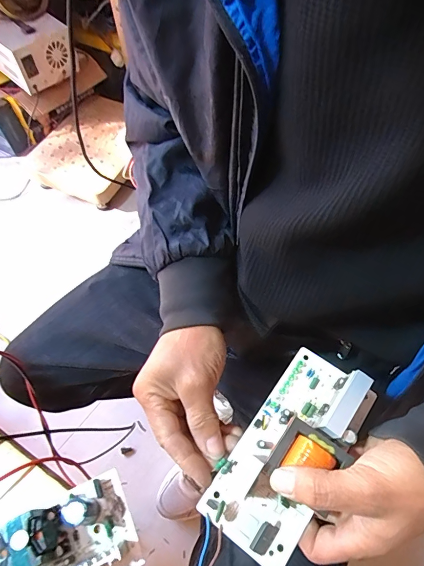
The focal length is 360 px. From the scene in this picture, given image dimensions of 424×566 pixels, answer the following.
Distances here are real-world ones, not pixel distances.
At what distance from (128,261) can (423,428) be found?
399 mm

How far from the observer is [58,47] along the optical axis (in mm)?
1151

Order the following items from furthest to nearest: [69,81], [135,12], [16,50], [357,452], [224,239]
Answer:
[69,81] → [16,50] → [224,239] → [357,452] → [135,12]

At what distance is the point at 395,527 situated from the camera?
0.716 ft

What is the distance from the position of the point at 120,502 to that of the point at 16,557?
2.90 inches

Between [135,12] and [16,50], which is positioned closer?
[135,12]

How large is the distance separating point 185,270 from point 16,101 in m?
1.170

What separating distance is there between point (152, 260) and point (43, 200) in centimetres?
102.5

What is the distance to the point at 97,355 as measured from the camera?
0.499 metres

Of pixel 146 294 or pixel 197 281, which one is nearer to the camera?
pixel 197 281

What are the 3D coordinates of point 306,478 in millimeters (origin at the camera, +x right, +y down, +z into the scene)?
(63, 131, 233)

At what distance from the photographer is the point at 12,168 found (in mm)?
1238

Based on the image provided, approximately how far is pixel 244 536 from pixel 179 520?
1.705 ft

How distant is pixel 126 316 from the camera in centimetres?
48.9

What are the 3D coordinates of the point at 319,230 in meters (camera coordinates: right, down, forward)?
(0.069, -0.033, 0.232)

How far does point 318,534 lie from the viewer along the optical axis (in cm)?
26.1

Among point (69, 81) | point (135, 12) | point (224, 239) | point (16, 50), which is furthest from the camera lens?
point (69, 81)

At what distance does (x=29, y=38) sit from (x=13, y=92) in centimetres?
16.0

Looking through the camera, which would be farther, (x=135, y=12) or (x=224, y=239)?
(x=224, y=239)

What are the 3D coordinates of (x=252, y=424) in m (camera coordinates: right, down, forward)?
(0.035, 0.122, 0.303)

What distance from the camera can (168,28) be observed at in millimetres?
245

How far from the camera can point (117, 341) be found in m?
0.490

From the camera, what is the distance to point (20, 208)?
1229mm
